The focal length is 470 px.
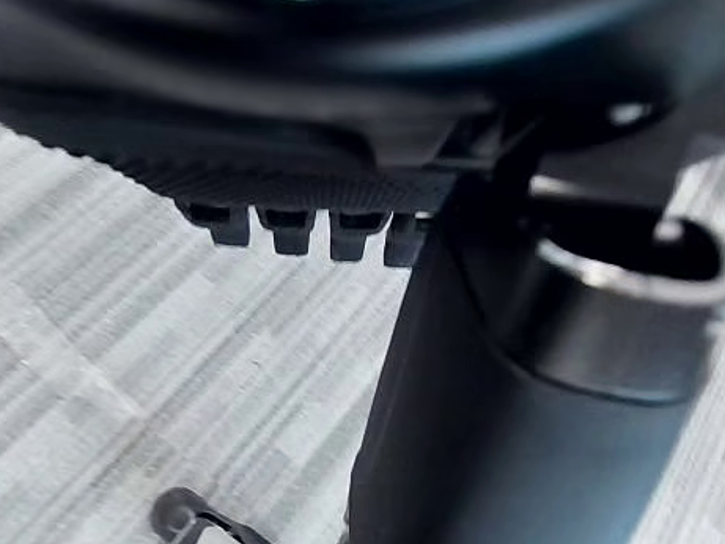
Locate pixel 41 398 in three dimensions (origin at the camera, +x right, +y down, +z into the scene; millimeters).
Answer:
(-357, 140, 484)

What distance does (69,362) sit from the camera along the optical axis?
0.506 meters

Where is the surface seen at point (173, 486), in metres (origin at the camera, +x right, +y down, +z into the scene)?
(-0.221, 0.251, 0.511)

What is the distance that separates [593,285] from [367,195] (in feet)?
0.116

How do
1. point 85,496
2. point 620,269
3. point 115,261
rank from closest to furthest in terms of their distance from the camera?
point 620,269, point 85,496, point 115,261

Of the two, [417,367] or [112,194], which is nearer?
[417,367]

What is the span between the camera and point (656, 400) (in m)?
0.046

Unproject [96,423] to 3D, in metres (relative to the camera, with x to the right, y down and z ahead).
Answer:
(-0.303, 0.173, 0.498)

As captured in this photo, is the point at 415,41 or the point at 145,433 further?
the point at 145,433

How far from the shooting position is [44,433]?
47.6cm

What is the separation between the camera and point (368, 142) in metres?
0.055

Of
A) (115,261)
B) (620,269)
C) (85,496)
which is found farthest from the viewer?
(115,261)

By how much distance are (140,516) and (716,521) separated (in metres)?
0.967

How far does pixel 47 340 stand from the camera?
0.503 m

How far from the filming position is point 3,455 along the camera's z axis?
456 millimetres

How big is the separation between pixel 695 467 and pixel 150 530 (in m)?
0.915

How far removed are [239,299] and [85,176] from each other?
240mm

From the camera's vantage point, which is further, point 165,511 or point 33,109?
point 165,511

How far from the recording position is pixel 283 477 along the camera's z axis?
564 millimetres

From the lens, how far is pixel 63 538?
456 mm

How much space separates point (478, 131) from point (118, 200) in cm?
61.8

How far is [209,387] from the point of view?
55.9cm

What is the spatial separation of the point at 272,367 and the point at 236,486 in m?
0.153
